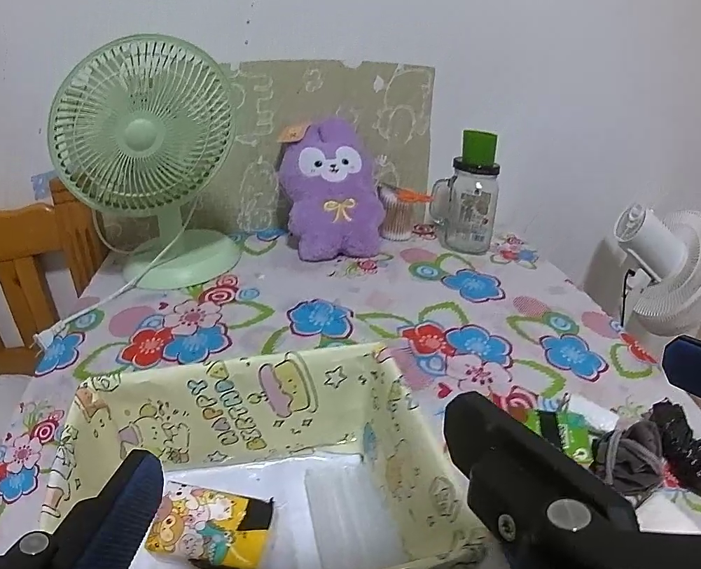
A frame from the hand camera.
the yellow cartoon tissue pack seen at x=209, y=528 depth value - 21 centimetres
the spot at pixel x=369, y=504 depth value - 26 centimetres
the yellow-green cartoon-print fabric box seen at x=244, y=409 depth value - 26 centimetres
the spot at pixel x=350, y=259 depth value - 62 centimetres
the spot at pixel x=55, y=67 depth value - 50 centimetres
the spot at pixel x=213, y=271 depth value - 56 centimetres
